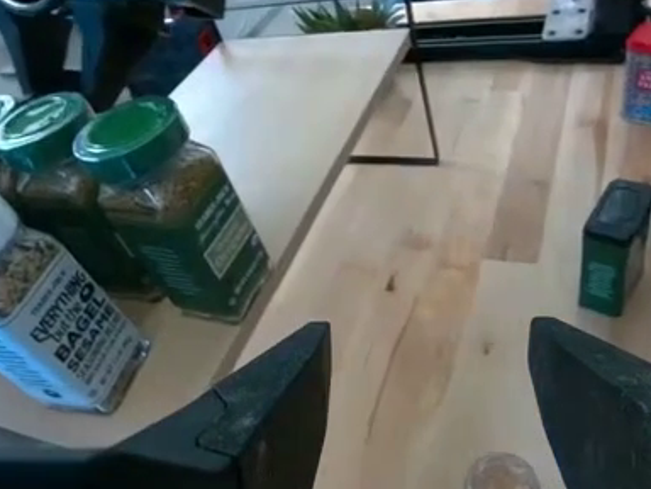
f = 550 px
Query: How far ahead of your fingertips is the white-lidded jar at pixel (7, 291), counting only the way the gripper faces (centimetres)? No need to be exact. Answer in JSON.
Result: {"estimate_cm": 9}
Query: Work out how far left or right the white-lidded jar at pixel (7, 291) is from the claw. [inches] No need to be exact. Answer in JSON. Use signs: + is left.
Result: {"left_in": 6}
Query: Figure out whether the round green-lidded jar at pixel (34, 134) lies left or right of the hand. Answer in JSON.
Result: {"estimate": "left"}
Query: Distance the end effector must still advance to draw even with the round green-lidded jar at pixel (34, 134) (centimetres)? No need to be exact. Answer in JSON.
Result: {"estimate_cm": 14}
